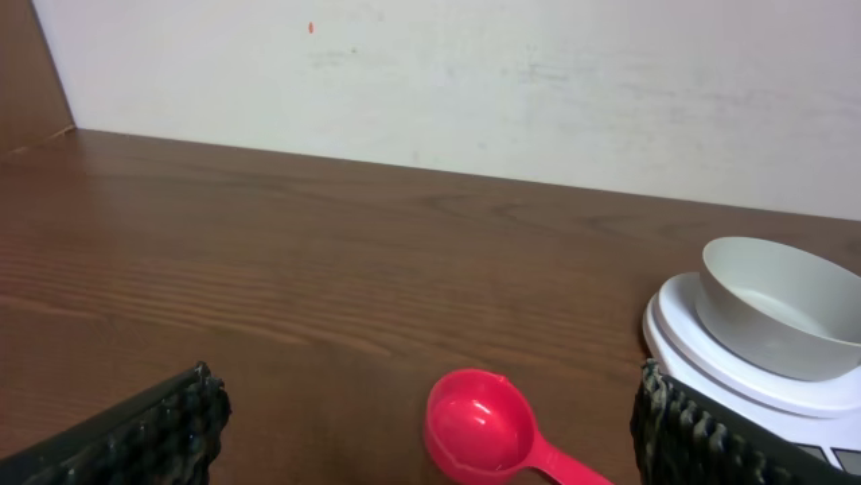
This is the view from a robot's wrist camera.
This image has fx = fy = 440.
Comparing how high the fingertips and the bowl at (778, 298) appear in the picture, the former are lower.
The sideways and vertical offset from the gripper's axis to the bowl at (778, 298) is 273mm to the right and 119mm down.
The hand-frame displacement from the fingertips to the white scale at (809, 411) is 238mm to the right, 144mm down and 129mm forward.
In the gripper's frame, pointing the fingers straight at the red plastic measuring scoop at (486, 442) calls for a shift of 32mm to the right and 151mm down.
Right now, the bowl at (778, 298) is 370mm from the gripper tips.
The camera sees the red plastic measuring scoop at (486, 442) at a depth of 263mm.
